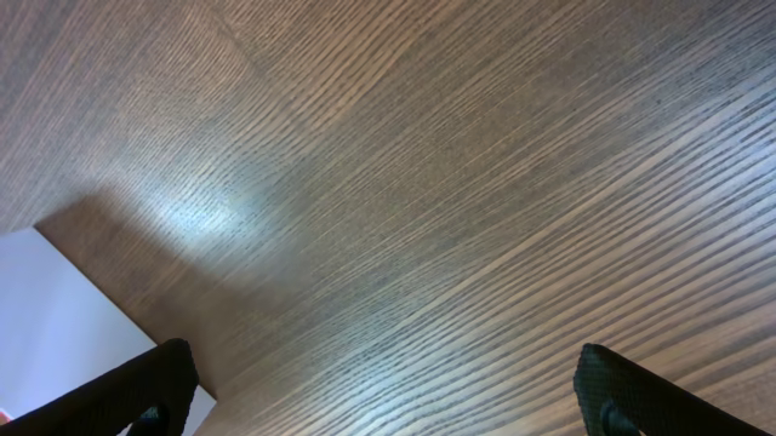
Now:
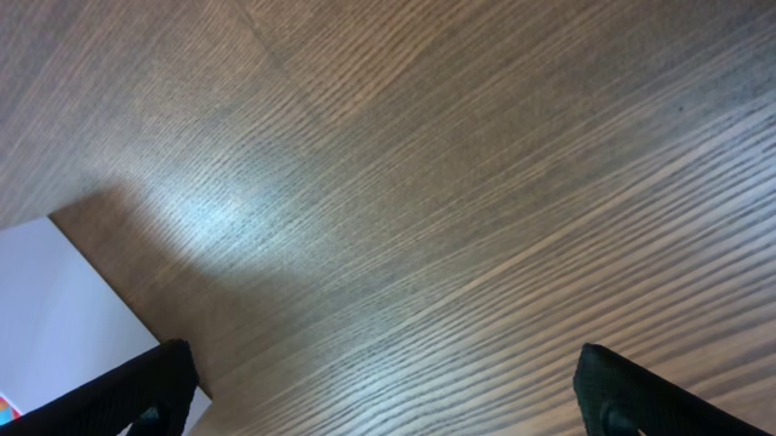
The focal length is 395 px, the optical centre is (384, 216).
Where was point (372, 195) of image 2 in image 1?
[360, 200]
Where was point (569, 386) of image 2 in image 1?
[565, 383]
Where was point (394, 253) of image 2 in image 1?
[384, 257]
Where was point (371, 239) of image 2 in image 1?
[361, 243]
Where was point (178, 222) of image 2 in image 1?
[168, 234]
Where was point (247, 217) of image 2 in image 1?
[237, 227]
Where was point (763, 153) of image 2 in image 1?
[741, 142]
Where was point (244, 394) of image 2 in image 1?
[242, 403]
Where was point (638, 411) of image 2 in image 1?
on the gripper
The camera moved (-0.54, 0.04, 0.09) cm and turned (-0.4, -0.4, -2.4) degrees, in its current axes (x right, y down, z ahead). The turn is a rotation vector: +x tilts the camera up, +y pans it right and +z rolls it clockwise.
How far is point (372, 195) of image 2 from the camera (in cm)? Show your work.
Same point in image 1: (360, 200)
Lens distortion: small
With the camera's turn undone = (360, 200) rotated by (0.4, 0.4, 2.4) degrees = (364, 196)
Disparity in x = 364 − 372 = -8 px, too small to triangulate
Depth ≈ 23.3 cm
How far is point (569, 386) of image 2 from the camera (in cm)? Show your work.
Same point in image 1: (565, 383)
Lens distortion: small
With the camera's turn undone = (565, 383) rotated by (0.4, 0.4, 2.4) degrees = (561, 388)
Disparity in x = 561 − 569 = -8 px, too small to triangulate
Depth ≈ 25.0 cm
